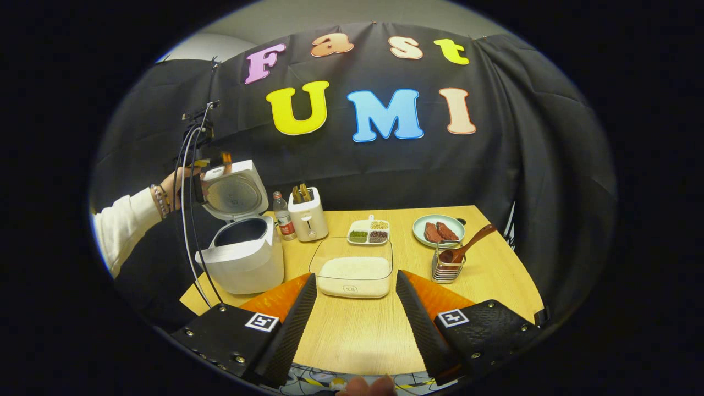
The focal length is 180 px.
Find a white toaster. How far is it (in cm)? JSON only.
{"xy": [306, 210], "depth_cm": 58.8}
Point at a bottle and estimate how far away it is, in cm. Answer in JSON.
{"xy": [282, 213], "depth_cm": 60.5}
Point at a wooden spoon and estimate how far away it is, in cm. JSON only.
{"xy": [451, 256], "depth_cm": 37.4}
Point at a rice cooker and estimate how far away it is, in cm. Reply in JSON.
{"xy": [243, 254], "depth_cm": 33.5}
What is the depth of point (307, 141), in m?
0.789
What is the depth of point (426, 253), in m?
0.510
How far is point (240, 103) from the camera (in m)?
0.662
